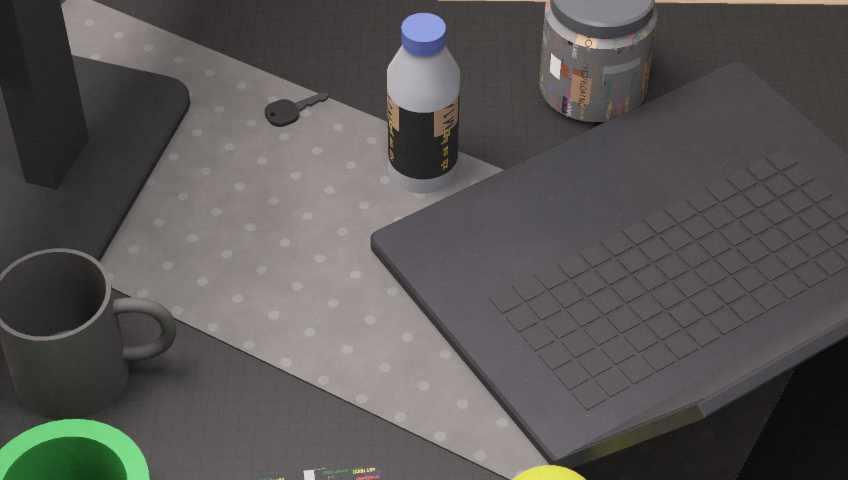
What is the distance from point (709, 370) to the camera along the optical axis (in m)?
1.077

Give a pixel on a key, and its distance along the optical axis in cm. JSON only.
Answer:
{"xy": [290, 109], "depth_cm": 125.1}

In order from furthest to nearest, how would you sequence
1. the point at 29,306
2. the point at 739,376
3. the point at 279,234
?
the point at 279,234
the point at 29,306
the point at 739,376

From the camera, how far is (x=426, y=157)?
117.0 centimetres

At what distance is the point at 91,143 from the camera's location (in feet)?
3.995

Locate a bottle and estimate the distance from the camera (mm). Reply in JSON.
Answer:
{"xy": [423, 108], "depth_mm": 1134}

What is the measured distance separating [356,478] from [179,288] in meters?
0.200

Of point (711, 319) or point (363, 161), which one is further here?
point (363, 161)

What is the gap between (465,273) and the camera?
1132mm

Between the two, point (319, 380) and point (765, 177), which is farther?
point (765, 177)

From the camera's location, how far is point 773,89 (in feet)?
4.120

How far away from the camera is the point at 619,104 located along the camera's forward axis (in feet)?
4.047

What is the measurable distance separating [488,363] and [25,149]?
36.5cm

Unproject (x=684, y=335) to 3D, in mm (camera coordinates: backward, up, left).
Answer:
(-1095, -64, -174)

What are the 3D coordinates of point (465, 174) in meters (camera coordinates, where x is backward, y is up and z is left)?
(-1.212, 0.048, -0.031)

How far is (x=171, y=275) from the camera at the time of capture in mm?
1146

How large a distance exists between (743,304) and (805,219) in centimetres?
9.5

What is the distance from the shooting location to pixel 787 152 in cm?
121.1

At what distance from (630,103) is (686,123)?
0.147ft
